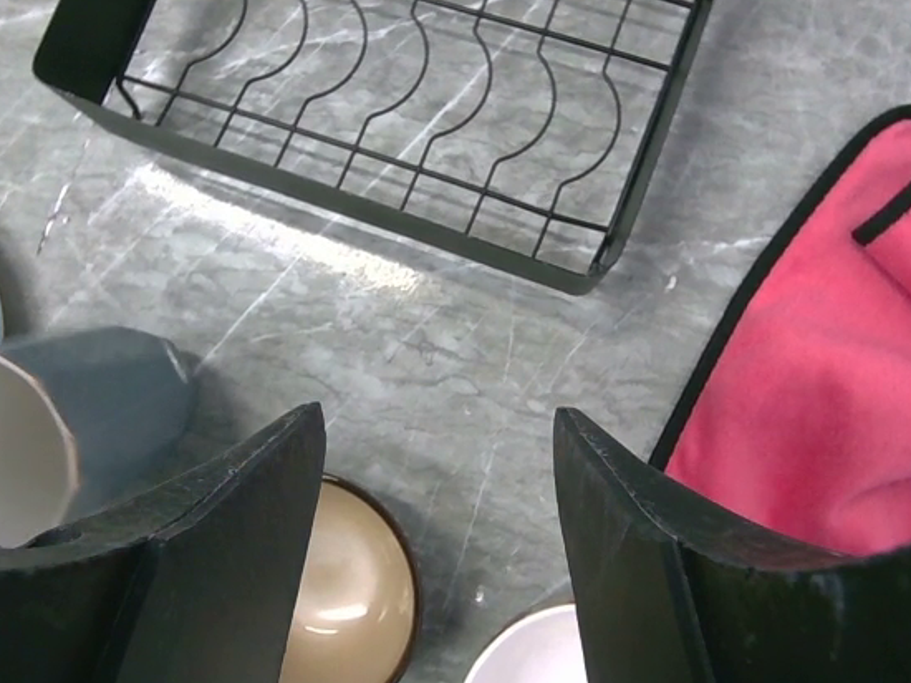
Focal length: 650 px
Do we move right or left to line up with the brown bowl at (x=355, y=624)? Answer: Left
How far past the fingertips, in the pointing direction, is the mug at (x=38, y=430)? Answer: 46 mm
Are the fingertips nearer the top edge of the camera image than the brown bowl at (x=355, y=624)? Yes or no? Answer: Yes
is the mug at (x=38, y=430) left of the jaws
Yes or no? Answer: Yes
